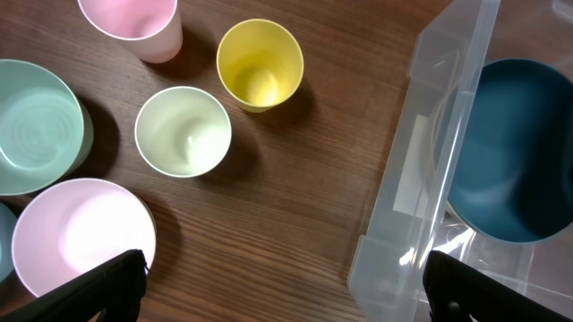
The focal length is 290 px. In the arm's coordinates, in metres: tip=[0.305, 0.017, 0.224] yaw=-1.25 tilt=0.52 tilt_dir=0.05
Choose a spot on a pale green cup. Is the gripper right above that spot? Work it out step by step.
Pale green cup: pixel (47, 128)
Going straight down, the gripper lands at: (253, 199)
Error right in the picture ≈ -0.217 m
Error up in the picture ≈ 0.073 m
Picture right, in the arm's axes = (cos(yaw), sin(yaw)) = (cos(-1.25), sin(-1.25)) = (0.315, -0.949)
Picture up, in the arm's axes = (-sin(yaw), cos(yaw)) = (0.949, 0.315)
Move = error right * picture right + error up * picture up = -0.217 * (0.315, -0.949) + 0.073 * (0.949, 0.315) = (0.001, 0.229) m
New position = tip + move = (0.305, 0.017) + (0.001, 0.229) = (0.306, 0.246) m
Length of the move = sqrt(0.001^2 + 0.229^2) = 0.229 m
Lined up (within 0.02 m)? 0.229 >= 0.02, so no
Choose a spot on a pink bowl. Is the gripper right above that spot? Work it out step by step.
Pink bowl: pixel (86, 220)
Going straight down, the gripper lands at: (253, 199)
Error right in the picture ≈ -0.175 m
Error up in the picture ≈ -0.023 m
Picture right, in the arm's axes = (cos(yaw), sin(yaw)) = (cos(-1.25), sin(-1.25)) = (0.315, -0.949)
Picture up, in the arm's axes = (-sin(yaw), cos(yaw)) = (0.949, 0.315)
Move = error right * picture right + error up * picture up = -0.175 * (0.315, -0.949) + (-0.023) * (0.949, 0.315) = (-0.077, 0.159) m
New position = tip + move = (0.305, 0.017) + (-0.077, 0.159) = (0.228, 0.176) m
Length of the move = sqrt((-0.077)^2 + 0.159^2) = 0.177 m
Lined up (within 0.02 m)? 0.177 >= 0.02, so no
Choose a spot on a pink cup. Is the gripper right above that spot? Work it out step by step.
Pink cup: pixel (140, 22)
Going straight down, the gripper lands at: (253, 199)
Error right in the picture ≈ -0.129 m
Error up in the picture ≈ 0.193 m
Picture right, in the arm's axes = (cos(yaw), sin(yaw)) = (cos(-1.25), sin(-1.25)) = (0.315, -0.949)
Picture up, in the arm's axes = (-sin(yaw), cos(yaw)) = (0.949, 0.315)
Move = error right * picture right + error up * picture up = -0.129 * (0.315, -0.949) + 0.193 * (0.949, 0.315) = (0.143, 0.183) m
New position = tip + move = (0.305, 0.017) + (0.143, 0.183) = (0.448, 0.200) m
Length of the move = sqrt(0.143^2 + 0.183^2) = 0.232 m
Lined up (within 0.02 m)? 0.232 >= 0.02, so no
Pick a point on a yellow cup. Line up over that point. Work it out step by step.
Yellow cup: pixel (260, 54)
Going straight down, the gripper lands at: (253, 199)
Error right in the picture ≈ 0.002 m
Error up in the picture ≈ 0.156 m
Picture right, in the arm's axes = (cos(yaw), sin(yaw)) = (cos(-1.25), sin(-1.25)) = (0.315, -0.949)
Picture up, in the arm's axes = (-sin(yaw), cos(yaw)) = (0.949, 0.315)
Move = error right * picture right + error up * picture up = 0.002 * (0.315, -0.949) + 0.156 * (0.949, 0.315) = (0.149, 0.047) m
New position = tip + move = (0.305, 0.017) + (0.149, 0.047) = (0.454, 0.064) m
Length of the move = sqrt(0.149^2 + 0.047^2) = 0.156 m
Lined up to begin with (within 0.02 m)? 0.156 >= 0.02, so no
